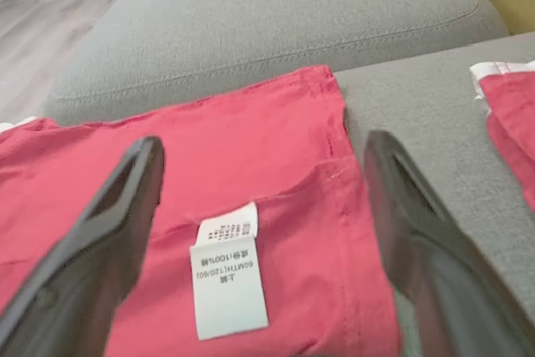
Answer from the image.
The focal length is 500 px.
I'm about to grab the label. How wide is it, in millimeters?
about 26mm
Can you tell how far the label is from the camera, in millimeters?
about 192mm
